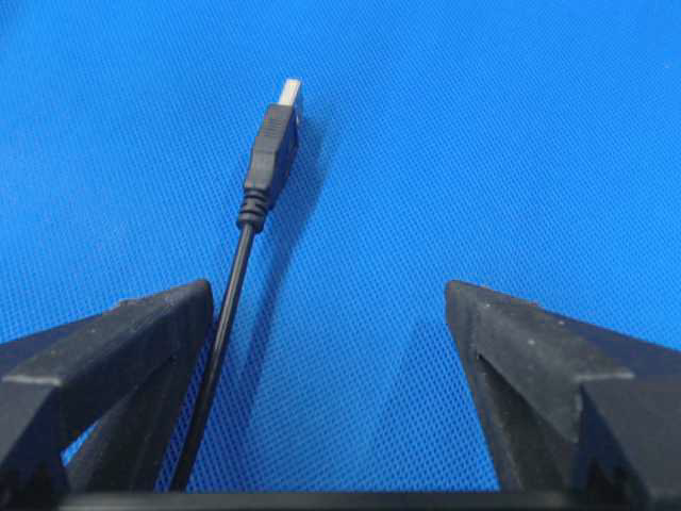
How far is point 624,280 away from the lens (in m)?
0.169

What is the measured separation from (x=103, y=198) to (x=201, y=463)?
0.225ft

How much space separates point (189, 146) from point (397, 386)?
0.082 meters

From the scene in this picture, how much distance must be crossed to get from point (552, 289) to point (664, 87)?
0.079 meters

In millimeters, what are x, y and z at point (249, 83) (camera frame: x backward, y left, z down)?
(-192, 24, -50)

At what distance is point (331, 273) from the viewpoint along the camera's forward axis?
16.5cm

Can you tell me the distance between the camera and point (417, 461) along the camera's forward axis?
150mm

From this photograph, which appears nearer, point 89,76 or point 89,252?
point 89,252

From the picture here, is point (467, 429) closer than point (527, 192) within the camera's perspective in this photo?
Yes

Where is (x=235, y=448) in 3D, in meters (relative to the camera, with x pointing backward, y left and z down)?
(-0.154, 0.022, 0.041)

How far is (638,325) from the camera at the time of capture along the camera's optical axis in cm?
16.6

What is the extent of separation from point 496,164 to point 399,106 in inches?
1.22

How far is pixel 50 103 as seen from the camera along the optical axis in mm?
185

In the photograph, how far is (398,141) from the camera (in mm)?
185

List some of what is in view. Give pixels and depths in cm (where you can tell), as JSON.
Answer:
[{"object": "wire", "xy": [218, 352]}, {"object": "plug", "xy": [273, 139], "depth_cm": 16.3}]

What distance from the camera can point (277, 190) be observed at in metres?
0.167

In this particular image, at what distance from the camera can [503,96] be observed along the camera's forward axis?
0.639ft
